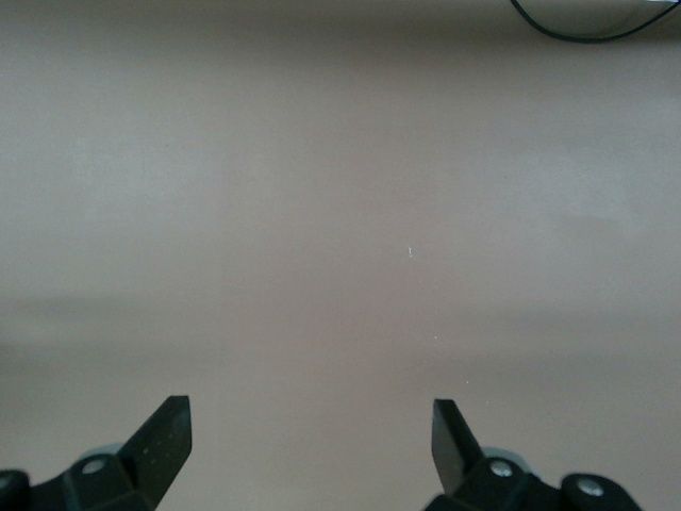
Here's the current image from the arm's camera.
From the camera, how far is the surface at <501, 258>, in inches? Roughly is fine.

It's roughly 22 inches from the lens.

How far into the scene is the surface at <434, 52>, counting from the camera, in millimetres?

Maybe 548 millimetres.

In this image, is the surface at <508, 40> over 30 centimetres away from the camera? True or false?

true

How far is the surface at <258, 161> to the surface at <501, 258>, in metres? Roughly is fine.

0.36 metres or so.

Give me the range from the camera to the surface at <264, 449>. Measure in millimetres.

Roughly 585 millimetres.

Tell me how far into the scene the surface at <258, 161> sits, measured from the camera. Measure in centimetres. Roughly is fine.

The depth is 56 centimetres.

